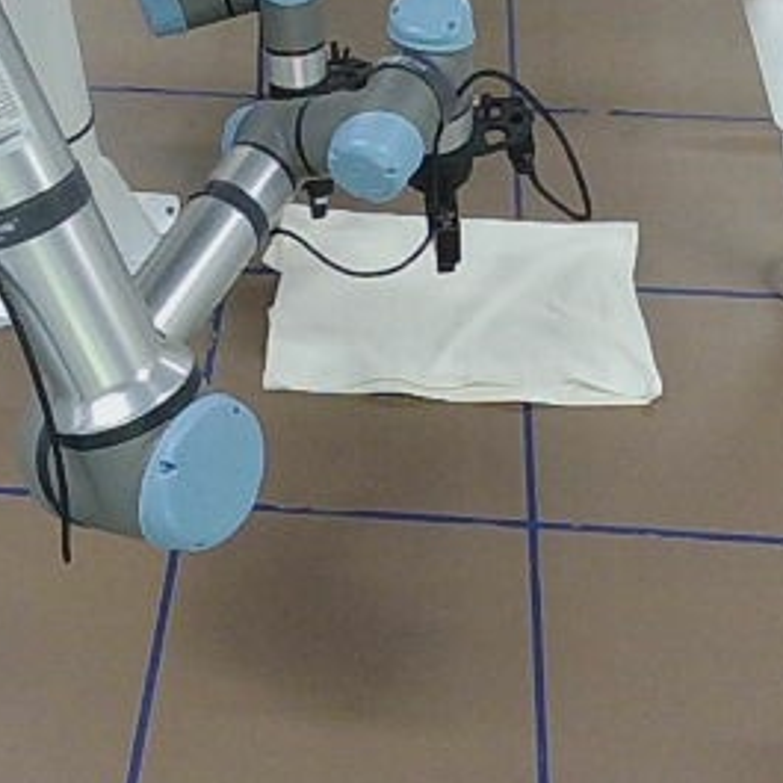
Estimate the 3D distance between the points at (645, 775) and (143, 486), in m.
0.59
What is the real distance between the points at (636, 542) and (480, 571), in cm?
18.4
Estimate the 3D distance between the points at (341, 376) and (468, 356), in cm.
16.3
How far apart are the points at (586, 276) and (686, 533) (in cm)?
40.6
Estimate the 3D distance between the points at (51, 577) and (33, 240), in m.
0.57
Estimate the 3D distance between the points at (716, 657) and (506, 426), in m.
0.37
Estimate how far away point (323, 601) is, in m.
1.17
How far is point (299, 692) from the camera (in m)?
1.11
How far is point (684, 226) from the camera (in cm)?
152.9
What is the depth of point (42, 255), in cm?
69.3
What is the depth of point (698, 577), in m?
1.19
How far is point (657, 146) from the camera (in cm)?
163.6
